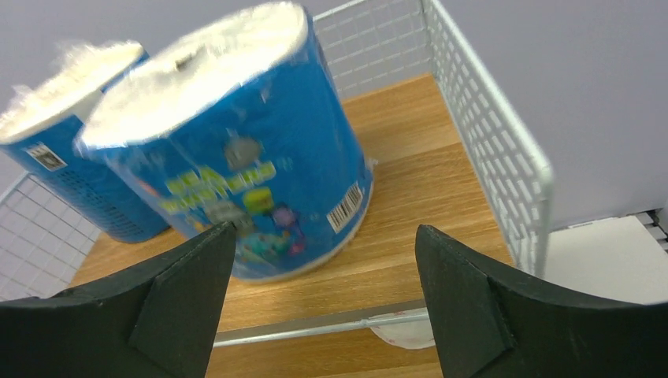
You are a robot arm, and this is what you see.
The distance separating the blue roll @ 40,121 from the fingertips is 17.1 centimeters.
